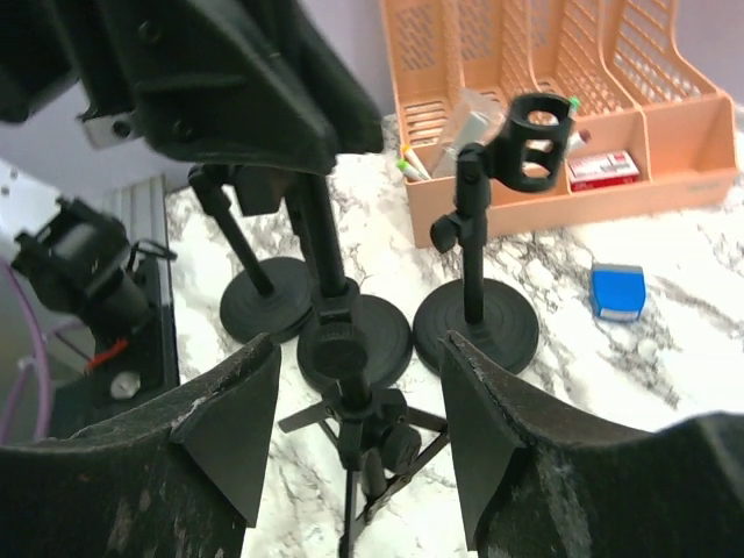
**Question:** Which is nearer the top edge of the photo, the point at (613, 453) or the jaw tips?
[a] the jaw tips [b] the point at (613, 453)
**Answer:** a

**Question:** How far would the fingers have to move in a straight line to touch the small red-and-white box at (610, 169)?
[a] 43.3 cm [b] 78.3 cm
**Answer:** a

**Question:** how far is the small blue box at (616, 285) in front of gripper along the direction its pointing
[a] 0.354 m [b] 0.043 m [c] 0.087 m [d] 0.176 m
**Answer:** d

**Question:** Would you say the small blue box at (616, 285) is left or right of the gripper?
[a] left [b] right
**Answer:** b

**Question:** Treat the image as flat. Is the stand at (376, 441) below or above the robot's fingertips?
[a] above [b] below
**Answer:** b

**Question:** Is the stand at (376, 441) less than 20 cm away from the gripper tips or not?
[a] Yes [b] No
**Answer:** a

